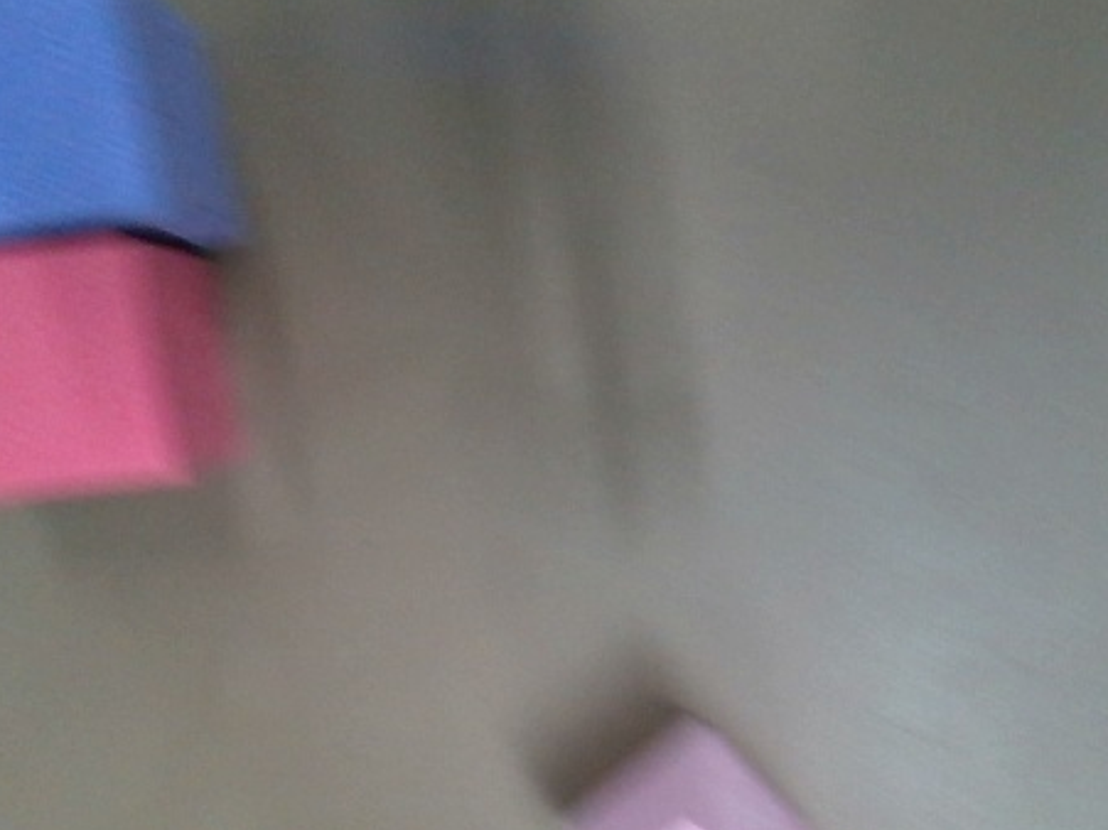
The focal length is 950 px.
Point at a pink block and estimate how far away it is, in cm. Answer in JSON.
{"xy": [57, 364], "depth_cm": 22.7}
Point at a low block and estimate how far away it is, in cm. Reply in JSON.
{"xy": [38, 87], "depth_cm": 21.4}
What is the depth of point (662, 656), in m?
0.299
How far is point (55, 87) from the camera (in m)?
0.214
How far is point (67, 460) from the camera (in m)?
0.232
